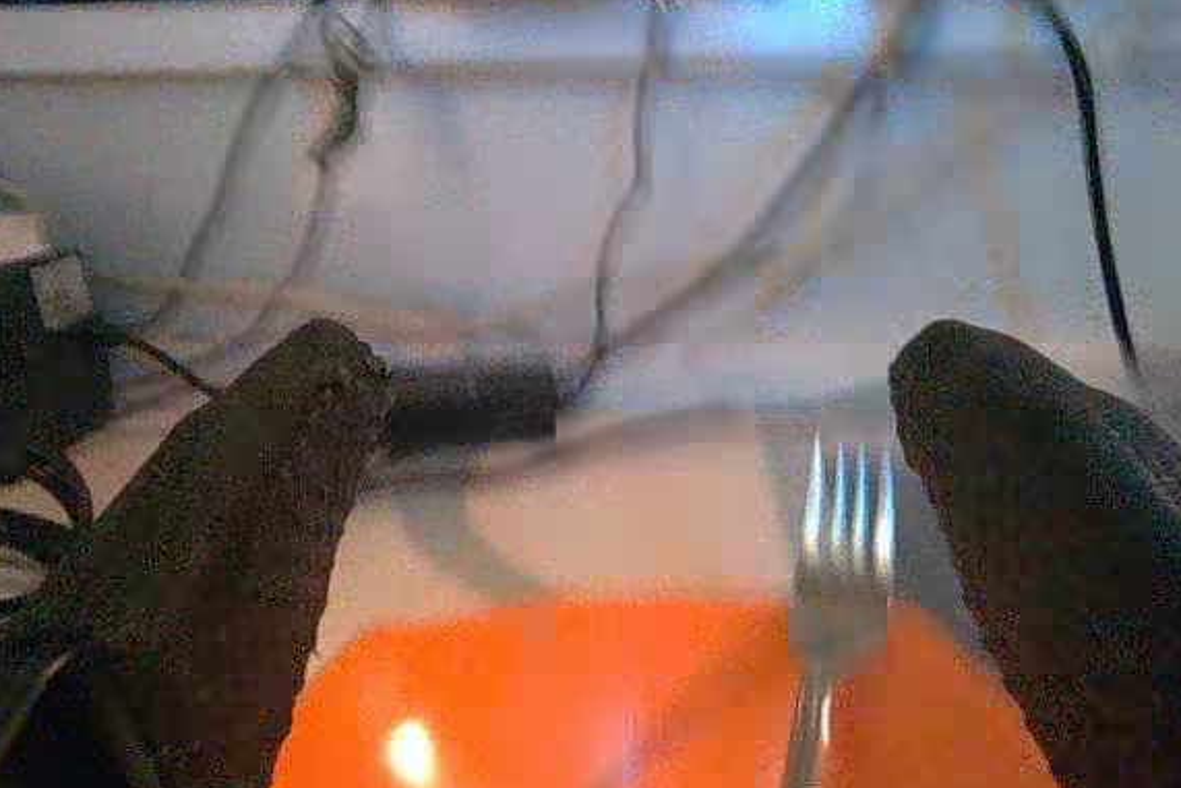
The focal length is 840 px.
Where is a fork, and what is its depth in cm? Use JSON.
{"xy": [849, 532], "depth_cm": 23.6}
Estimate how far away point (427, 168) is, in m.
0.480
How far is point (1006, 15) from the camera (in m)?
0.409
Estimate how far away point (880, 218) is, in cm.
45.8
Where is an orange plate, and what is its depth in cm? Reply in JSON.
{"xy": [604, 702], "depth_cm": 22.8}
